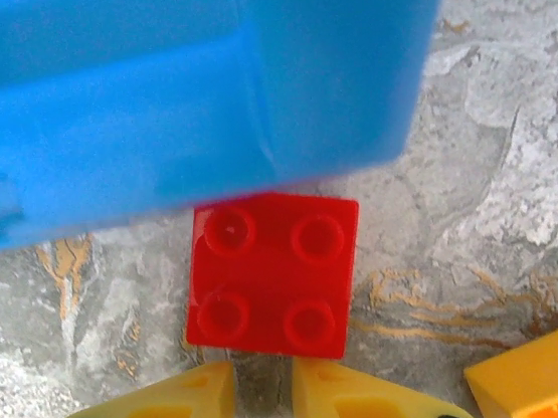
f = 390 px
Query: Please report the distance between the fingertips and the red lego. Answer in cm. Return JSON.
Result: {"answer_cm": 3.1}
